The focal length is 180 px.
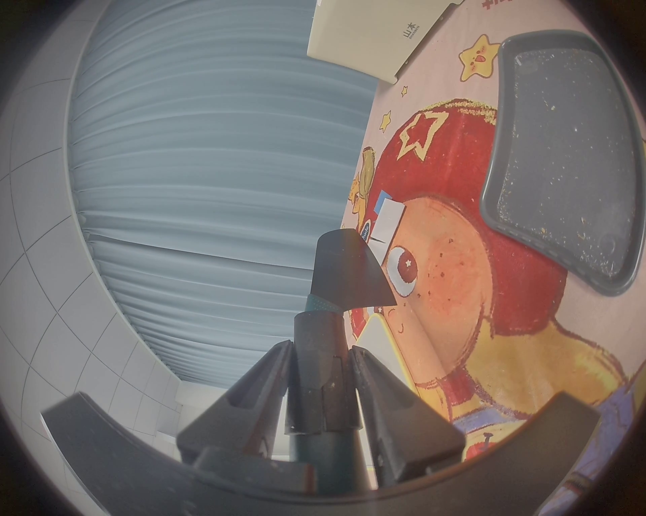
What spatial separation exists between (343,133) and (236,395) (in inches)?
36.81

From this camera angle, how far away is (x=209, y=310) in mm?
1266

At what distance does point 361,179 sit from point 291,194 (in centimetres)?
58.7

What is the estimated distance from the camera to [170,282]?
3.513ft

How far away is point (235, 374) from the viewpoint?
1998 mm

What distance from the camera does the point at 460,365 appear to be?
0.101 meters

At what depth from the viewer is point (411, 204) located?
189 mm

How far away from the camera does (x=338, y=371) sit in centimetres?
6.8

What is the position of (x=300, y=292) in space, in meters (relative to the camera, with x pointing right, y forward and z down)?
(-0.160, 1.222, 0.243)

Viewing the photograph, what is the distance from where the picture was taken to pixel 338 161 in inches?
31.16

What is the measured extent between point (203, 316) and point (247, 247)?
888 mm

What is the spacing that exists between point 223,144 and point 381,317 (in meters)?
0.926

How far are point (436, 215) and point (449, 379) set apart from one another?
15.0cm

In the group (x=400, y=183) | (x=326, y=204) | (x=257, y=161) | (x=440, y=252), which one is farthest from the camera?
(x=326, y=204)

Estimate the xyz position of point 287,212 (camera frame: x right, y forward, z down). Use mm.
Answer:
(-202, 973, -260)

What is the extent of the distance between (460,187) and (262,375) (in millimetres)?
192

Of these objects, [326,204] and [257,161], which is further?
[326,204]

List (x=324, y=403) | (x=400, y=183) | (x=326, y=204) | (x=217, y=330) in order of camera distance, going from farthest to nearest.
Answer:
(x=217, y=330), (x=326, y=204), (x=400, y=183), (x=324, y=403)

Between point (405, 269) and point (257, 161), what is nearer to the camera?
point (405, 269)

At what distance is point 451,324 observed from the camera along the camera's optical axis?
0.395 ft

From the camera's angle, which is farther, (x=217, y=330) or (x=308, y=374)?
(x=217, y=330)

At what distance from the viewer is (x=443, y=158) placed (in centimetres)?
14.0

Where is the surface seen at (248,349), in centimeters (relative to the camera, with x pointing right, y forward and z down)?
(-78.9, 163.4, 96.7)
